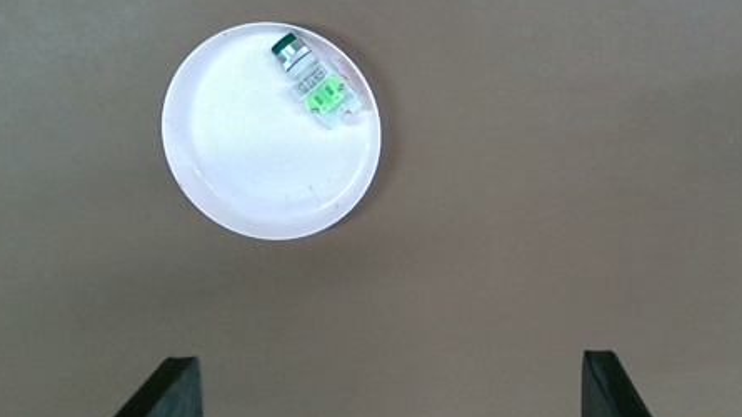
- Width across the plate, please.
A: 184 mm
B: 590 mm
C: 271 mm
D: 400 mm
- A
